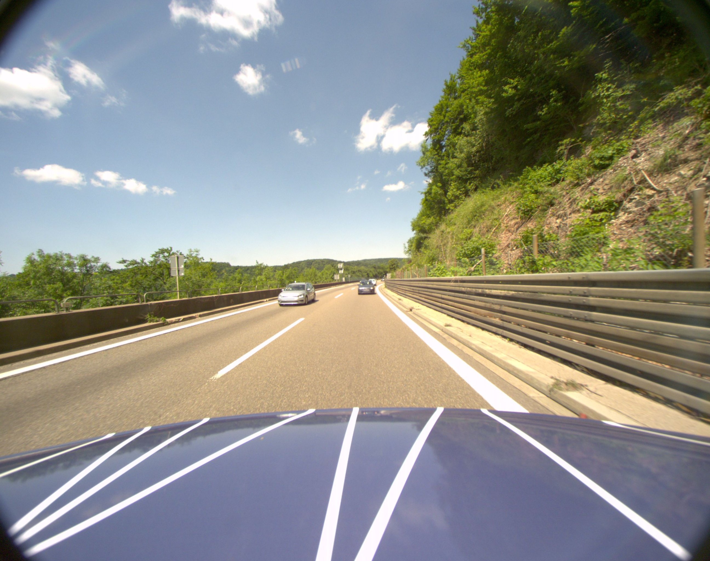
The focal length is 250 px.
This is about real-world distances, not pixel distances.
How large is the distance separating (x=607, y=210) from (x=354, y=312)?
9.53 metres

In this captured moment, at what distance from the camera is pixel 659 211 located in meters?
5.20

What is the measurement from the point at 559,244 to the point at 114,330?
13.6 metres

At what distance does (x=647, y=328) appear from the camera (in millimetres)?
2515

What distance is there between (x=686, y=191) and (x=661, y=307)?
5011mm

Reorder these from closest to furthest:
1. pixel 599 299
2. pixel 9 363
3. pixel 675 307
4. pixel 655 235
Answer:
pixel 675 307 → pixel 599 299 → pixel 655 235 → pixel 9 363

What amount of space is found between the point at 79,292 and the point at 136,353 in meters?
21.0

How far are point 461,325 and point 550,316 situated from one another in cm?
371

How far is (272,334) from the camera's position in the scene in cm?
788

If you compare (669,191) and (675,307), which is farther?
(669,191)

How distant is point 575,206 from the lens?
7873 millimetres

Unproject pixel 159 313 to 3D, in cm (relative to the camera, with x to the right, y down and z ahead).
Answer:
(-772, 118, 976)

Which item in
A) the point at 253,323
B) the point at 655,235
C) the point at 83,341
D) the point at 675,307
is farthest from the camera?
the point at 253,323

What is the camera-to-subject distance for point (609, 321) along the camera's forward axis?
289cm

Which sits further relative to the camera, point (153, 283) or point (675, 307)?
point (153, 283)

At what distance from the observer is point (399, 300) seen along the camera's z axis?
16974 mm

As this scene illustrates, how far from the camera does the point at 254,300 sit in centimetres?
1833

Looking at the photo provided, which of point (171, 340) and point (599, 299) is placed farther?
point (171, 340)

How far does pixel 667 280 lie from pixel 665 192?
3395 mm

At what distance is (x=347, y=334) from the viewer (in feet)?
24.8

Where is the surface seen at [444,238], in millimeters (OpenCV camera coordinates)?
(7189, -3641, 20344)

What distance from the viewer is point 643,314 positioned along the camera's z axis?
2.53 metres

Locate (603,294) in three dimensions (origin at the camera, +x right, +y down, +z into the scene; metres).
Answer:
(2.91, 0.13, 2.94)
